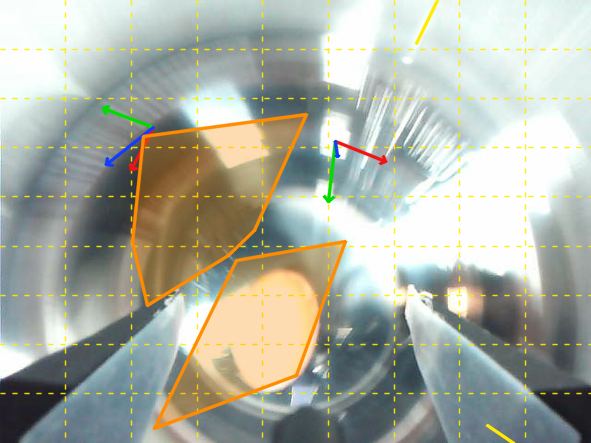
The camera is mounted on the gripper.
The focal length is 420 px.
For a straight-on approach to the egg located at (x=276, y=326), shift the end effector 0.6 inches to the left and 3.2 inches down.
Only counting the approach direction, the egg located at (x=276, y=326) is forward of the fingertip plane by 3.9 inches.
